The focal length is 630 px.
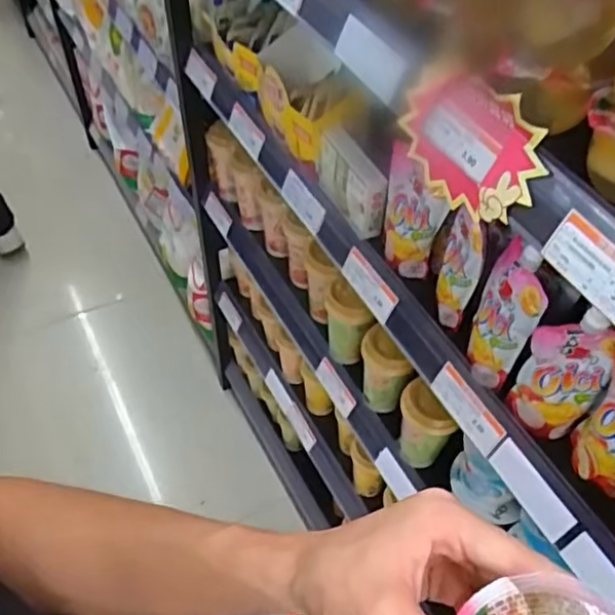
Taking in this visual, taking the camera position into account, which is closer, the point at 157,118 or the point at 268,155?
the point at 268,155

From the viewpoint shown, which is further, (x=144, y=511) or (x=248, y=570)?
(x=144, y=511)

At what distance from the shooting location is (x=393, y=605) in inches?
10.37

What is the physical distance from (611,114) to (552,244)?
9.0 centimetres

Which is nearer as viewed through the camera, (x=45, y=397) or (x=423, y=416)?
(x=423, y=416)

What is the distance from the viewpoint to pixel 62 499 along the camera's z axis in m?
0.39

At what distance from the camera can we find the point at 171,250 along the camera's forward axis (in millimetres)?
1652

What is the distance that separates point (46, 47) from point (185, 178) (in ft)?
3.91

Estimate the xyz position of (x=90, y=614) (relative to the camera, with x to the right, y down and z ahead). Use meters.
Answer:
(-0.124, 0.177, 0.368)

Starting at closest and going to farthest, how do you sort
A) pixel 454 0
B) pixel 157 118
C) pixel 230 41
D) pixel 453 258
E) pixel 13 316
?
pixel 454 0
pixel 453 258
pixel 230 41
pixel 157 118
pixel 13 316

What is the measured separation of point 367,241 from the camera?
742 millimetres

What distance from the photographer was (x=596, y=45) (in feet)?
1.35

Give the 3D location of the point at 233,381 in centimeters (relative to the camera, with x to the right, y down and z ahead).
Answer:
(-18.1, 18.6, 159.1)

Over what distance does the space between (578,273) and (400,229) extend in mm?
274

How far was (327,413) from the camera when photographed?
116.2 centimetres

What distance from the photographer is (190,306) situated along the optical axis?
1.55 meters

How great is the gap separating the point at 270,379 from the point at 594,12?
97.4cm

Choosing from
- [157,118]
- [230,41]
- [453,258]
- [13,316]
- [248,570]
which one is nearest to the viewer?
[248,570]

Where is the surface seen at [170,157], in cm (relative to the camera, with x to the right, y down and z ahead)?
(-28.7, -31.8, 138.9)

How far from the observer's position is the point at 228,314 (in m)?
1.34

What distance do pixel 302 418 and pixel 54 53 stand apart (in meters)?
1.61

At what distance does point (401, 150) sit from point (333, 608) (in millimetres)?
457

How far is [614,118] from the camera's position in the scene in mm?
395
